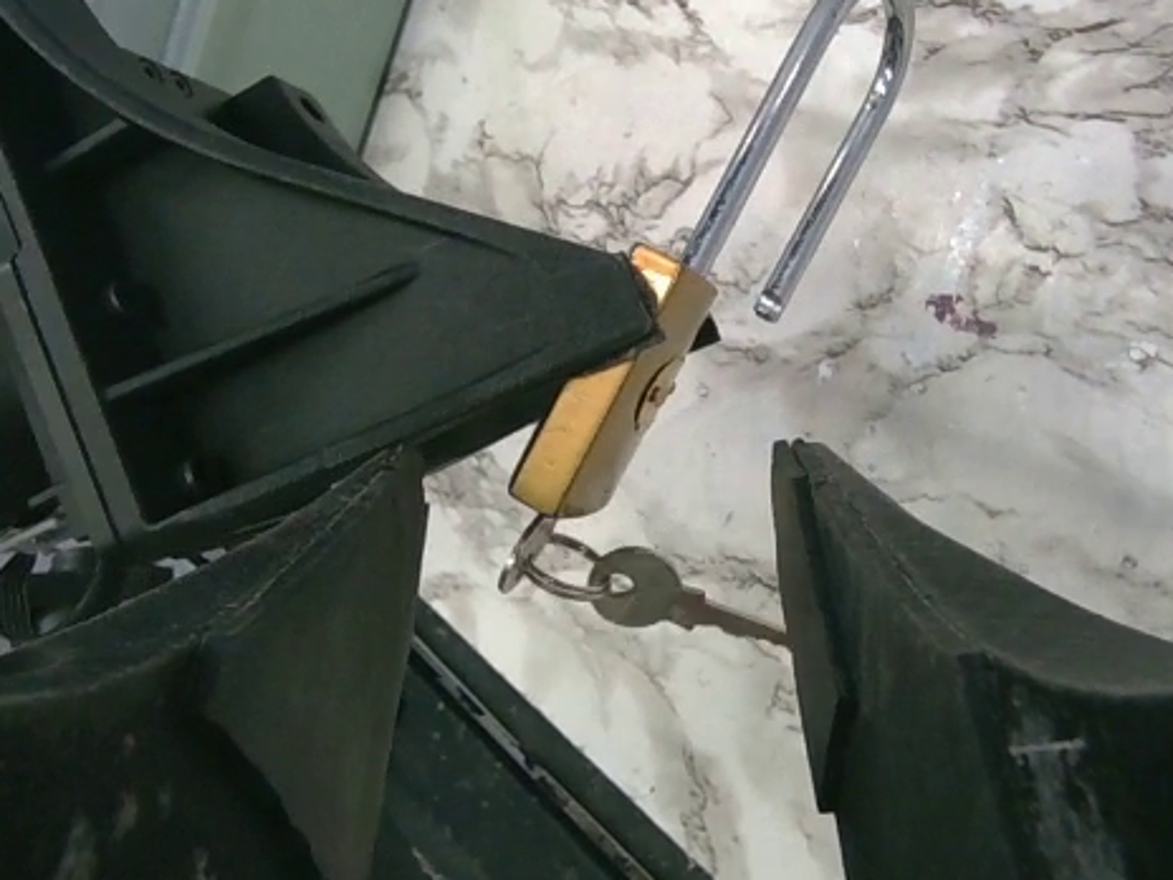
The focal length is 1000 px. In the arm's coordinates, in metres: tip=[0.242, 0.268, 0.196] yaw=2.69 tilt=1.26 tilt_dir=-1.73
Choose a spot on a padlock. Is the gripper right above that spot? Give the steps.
Padlock: pixel (580, 451)
Where the gripper would land: (1055, 532)
Gap right in the picture: about -0.015 m
Gap up in the picture: about 0.005 m
Picture right, in the arm's axes = (cos(yaw), sin(yaw)) = (cos(2.69), sin(2.69)) = (-0.900, 0.436)
Picture up, in the arm's axes = (-sin(yaw), cos(yaw)) = (-0.436, -0.900)
Move = gap right * picture right + gap up * picture up = -0.015 * (-0.900, 0.436) + 0.005 * (-0.436, -0.900) = (0.011, -0.011) m
Goal = tip + move = (0.242, 0.268) + (0.011, -0.011) = (0.253, 0.257) m
Length of the move = sqrt(0.011^2 + (-0.011)^2) = 0.016 m
Lined up (within 0.02 m)? 0.016 < 0.02, so yes
